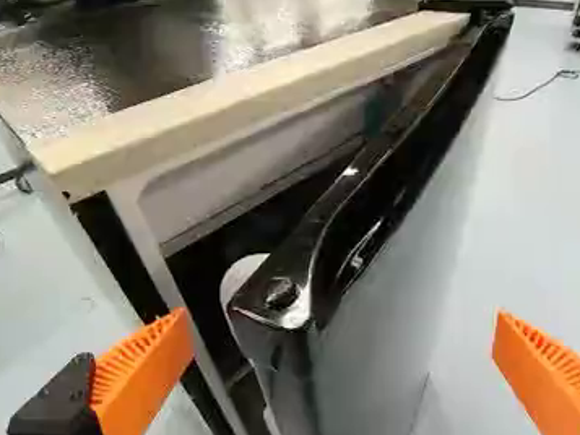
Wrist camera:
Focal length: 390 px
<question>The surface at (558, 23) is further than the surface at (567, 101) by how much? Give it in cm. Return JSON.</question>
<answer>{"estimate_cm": 117.3}</answer>
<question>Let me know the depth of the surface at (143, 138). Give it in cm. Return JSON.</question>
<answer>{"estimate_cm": 24.5}</answer>
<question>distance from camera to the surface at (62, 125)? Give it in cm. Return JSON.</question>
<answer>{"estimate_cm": 26.6}</answer>
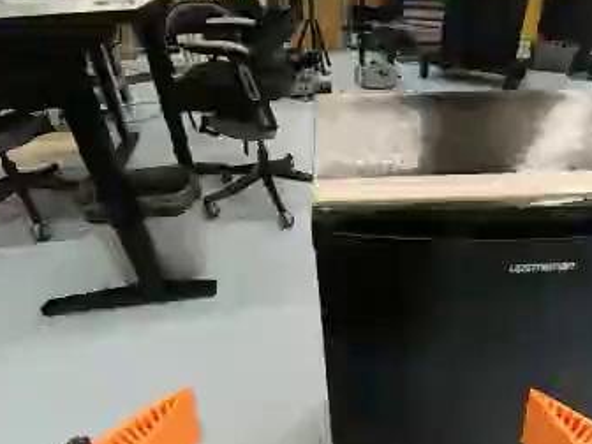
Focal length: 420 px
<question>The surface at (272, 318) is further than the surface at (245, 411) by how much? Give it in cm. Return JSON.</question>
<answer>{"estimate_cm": 31.0}</answer>
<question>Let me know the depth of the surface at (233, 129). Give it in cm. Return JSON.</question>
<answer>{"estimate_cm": 176.1}</answer>
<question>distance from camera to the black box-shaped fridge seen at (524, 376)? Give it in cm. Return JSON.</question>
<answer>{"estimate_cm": 48.0}</answer>
